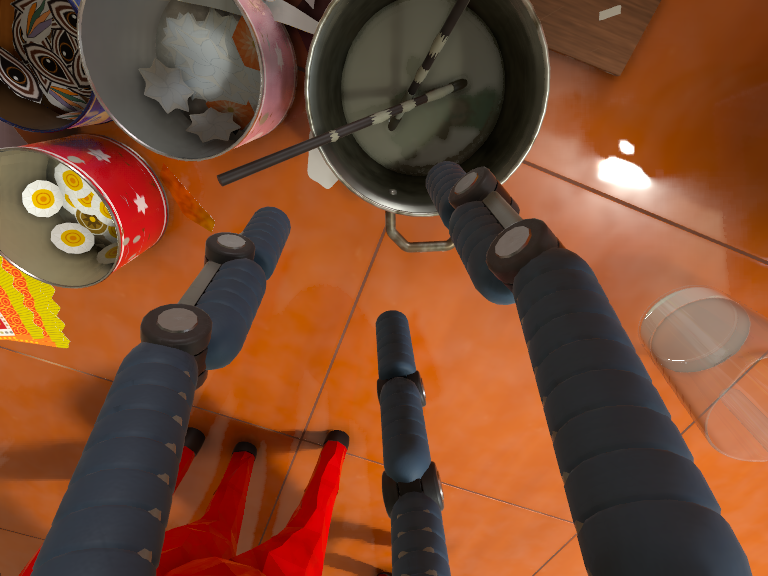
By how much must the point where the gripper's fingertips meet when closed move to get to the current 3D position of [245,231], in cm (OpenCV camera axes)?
(-4.3, -0.9, -2.2)

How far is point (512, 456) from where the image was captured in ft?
1.968

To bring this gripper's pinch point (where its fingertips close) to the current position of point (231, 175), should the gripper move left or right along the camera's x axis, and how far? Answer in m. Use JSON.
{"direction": "left", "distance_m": 0.093}

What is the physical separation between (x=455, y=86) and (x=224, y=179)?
20.9 centimetres

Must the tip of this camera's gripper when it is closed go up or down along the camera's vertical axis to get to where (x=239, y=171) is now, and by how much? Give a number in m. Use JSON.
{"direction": "up", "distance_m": 0.064}

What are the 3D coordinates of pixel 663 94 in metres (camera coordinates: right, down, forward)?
(0.253, -0.175, 0.370)

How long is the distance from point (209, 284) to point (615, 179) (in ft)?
1.373

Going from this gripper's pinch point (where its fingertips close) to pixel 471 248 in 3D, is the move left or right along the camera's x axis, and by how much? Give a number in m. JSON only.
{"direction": "right", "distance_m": 0.027}

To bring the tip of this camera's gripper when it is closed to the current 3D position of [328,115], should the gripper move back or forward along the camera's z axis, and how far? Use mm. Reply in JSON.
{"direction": "forward", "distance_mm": 152}

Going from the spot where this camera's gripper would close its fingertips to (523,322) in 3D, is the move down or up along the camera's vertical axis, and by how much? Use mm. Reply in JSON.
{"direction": "down", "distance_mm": 18}

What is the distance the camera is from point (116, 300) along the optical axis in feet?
1.681

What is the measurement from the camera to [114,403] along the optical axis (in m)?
0.076

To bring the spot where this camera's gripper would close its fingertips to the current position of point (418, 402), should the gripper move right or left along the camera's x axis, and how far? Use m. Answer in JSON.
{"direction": "right", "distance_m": 0.018}

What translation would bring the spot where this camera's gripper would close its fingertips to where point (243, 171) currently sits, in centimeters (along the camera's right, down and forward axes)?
(-8.6, -6.5, 10.0)

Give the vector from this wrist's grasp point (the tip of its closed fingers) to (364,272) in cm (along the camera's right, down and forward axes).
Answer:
(-1.7, -0.7, 30.6)

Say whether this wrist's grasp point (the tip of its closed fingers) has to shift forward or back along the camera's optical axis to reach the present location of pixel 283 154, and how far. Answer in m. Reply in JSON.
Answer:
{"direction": "forward", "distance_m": 0.112}

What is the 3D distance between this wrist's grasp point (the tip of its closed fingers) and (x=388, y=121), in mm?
247

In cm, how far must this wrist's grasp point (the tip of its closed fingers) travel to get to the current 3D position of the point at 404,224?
28.4

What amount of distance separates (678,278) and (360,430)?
1.454 ft

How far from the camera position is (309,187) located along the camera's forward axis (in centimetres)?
43.0
